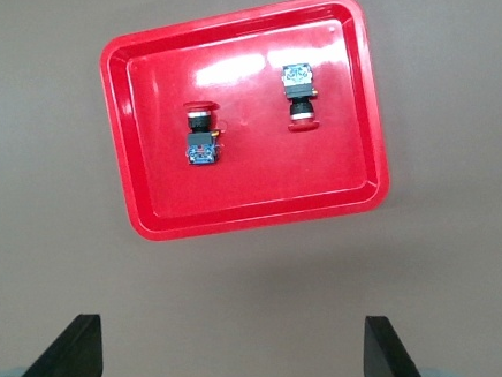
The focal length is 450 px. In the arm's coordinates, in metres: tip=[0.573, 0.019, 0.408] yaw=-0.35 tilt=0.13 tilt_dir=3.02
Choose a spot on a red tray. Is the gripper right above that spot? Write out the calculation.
Red tray: at (273, 175)
Spot straight below the gripper: (295, 167)
Error right in the picture ≈ -0.028 m
Error up in the picture ≈ -0.010 m
Picture right, in the arm's axes = (cos(yaw), sin(yaw)) = (cos(-0.35), sin(-0.35)) = (0.939, -0.343)
Picture up, in the arm's axes = (-sin(yaw), cos(yaw)) = (0.343, 0.939)
Move = error right * picture right + error up * picture up = -0.028 * (0.939, -0.343) + (-0.010) * (0.343, 0.939) = (-0.030, 0.000) m
Goal = tip + move = (0.573, 0.019) + (-0.030, 0.000) = (0.543, 0.019) m
Distance to move = sqrt((-0.030)^2 + 0.000^2) = 0.030 m
Lined up (within 0.02 m)? 0.030 >= 0.02, so no
